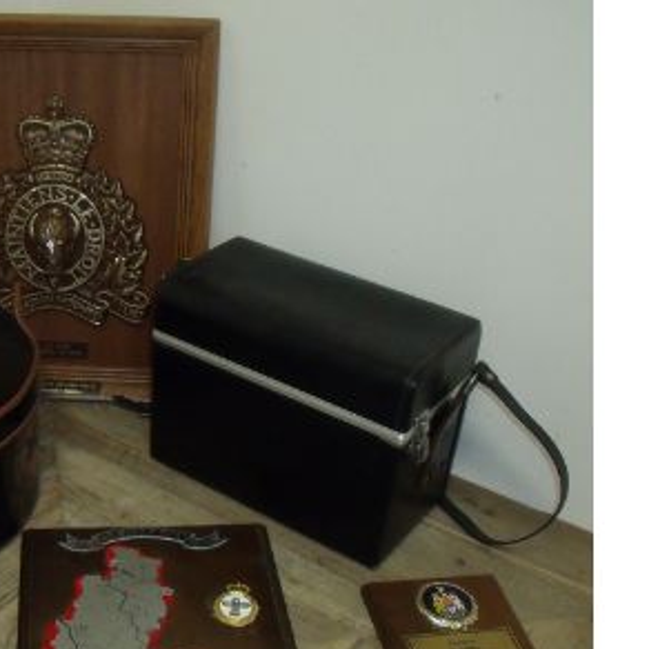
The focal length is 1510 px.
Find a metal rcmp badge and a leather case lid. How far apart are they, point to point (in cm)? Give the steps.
Metal rcmp badge: pixel (58, 230), depth ≈ 177.3 cm
Leather case lid: pixel (318, 330), depth ≈ 156.4 cm
Gap across the image ≈ 30.8 cm
Depth gap = 177.3 - 156.4 = 20.9 cm
Total distance = √(gap across the image² + depth gap²) = √(30.8² + 20.9²) = 37.2 cm
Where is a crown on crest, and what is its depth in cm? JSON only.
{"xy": [56, 141], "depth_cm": 175.0}
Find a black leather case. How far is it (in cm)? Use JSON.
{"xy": [307, 392], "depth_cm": 156.7}
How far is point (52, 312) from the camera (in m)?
1.838
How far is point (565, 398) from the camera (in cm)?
163.2
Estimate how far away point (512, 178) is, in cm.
157.0
